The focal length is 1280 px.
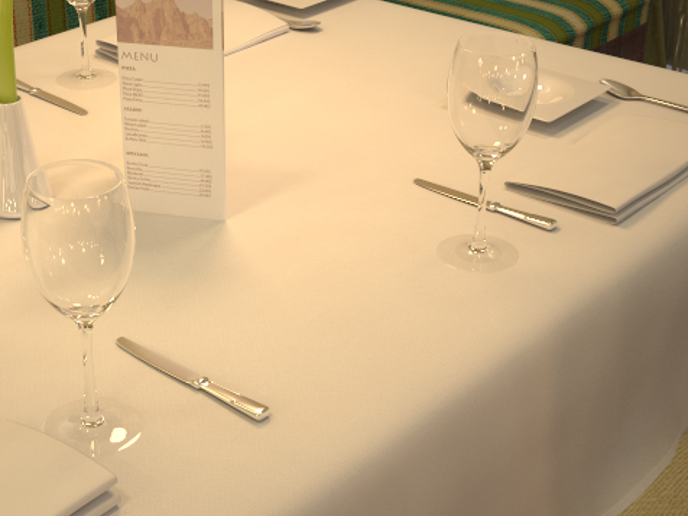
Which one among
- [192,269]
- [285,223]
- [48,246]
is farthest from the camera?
[285,223]

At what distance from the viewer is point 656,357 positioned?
1.42 m

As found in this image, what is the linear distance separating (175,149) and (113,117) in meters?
0.31

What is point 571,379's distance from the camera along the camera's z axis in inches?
50.2

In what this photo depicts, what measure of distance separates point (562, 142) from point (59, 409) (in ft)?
2.59

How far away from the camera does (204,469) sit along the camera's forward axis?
1.02 metres

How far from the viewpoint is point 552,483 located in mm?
1297

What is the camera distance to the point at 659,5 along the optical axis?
12.5 feet

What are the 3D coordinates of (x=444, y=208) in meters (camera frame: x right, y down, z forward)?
(0.11, -0.05, 1.44)

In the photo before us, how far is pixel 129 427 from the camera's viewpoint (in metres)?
1.06

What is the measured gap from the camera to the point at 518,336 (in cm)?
122

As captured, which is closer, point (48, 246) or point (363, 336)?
point (48, 246)

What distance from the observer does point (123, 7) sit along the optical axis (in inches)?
51.3

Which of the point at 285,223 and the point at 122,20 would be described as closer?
the point at 122,20

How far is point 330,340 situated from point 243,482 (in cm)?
22

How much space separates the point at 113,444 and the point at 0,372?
0.16 m

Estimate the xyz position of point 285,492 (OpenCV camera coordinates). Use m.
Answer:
(-0.05, 0.18, 1.00)

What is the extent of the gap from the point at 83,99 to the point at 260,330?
2.10 ft

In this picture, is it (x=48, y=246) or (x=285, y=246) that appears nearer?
(x=48, y=246)

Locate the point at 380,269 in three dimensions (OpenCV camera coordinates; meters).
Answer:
(0.04, 0.01, 1.31)

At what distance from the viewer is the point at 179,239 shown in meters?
1.36

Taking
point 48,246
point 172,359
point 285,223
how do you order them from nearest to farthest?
1. point 48,246
2. point 172,359
3. point 285,223

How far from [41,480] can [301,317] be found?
13.8 inches
